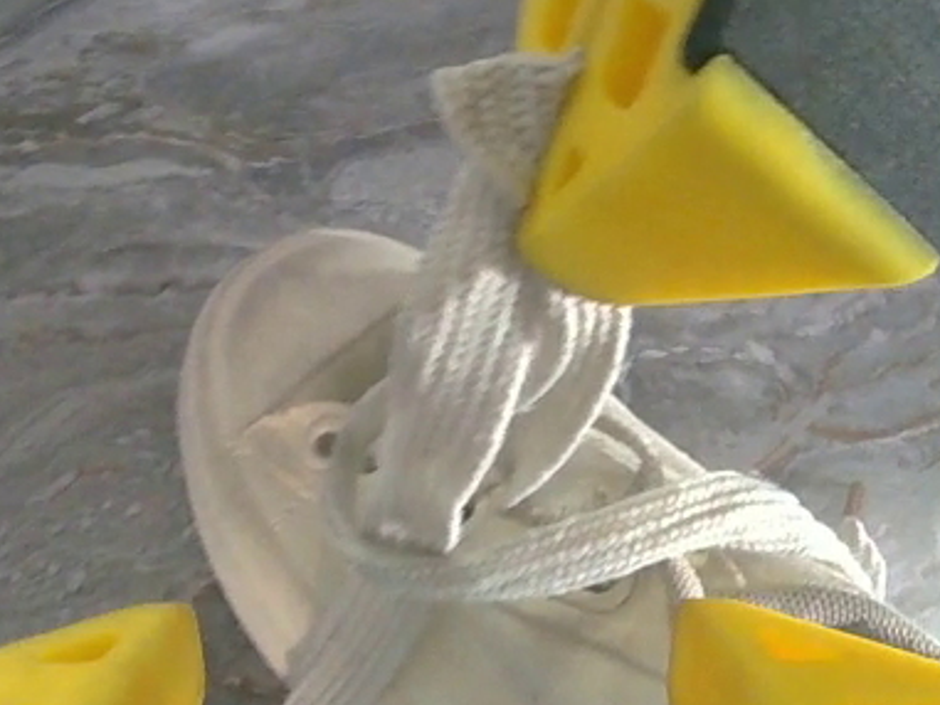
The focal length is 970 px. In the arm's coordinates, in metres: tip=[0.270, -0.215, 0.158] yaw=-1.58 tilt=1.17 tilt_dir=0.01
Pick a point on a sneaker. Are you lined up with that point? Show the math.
Sneaker: pixel (511, 652)
Where the gripper would land if lowered vertically: below the picture
Offset right in the picture ~ 0.011 m
Offset up in the picture ~ 0.029 m
Picture right, in the arm's axes = (cos(yaw), sin(yaw)) = (cos(-1.58), sin(-1.58)) = (-0.009, -1.000)
Picture up, in the arm's axes = (-sin(yaw), cos(yaw)) = (1.000, -0.009)
Move = offset right * picture right + offset up * picture up = 0.011 * (-0.009, -1.000) + 0.029 * (1.000, -0.009) = (0.029, -0.011) m
Goal = tip + move = (0.270, -0.215) + (0.029, -0.011) = (0.299, -0.226) m
Length of the move = sqrt(0.029**2 + (-0.011)**2) = 0.031 m
Lined up (within 0.02 m)? 0.031 >= 0.02, so no
